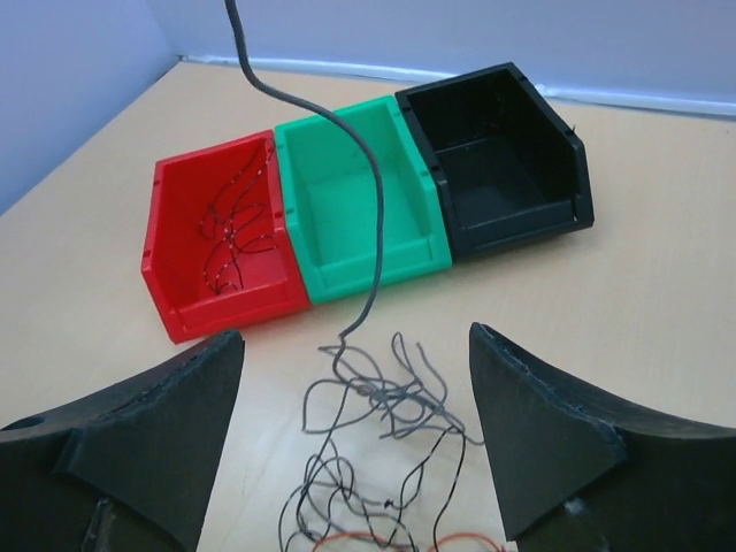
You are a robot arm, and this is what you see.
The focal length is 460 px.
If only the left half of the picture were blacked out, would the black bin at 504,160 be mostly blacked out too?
no
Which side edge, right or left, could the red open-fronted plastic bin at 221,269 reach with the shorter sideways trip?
left
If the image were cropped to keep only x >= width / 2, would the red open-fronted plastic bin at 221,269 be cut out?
yes
